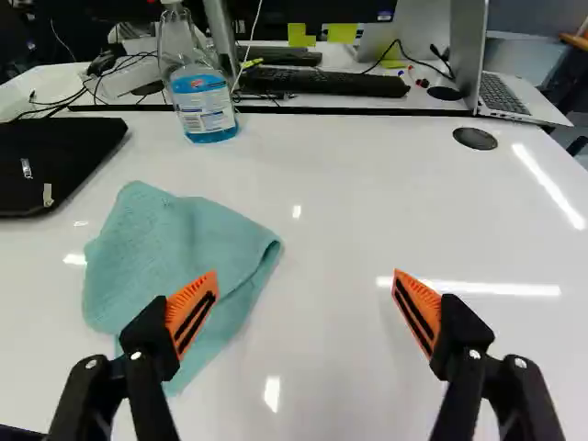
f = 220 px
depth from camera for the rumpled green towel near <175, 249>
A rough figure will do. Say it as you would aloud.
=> two hundred fifty-one millimetres
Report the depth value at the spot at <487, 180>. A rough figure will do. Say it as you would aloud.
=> three hundred eighty-four millimetres
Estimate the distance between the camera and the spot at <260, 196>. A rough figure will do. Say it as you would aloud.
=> three hundred sixty millimetres
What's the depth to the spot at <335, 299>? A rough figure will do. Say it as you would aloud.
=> two hundred fifty millimetres
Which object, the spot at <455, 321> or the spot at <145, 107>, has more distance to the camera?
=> the spot at <145, 107>
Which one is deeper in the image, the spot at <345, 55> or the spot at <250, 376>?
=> the spot at <345, 55>
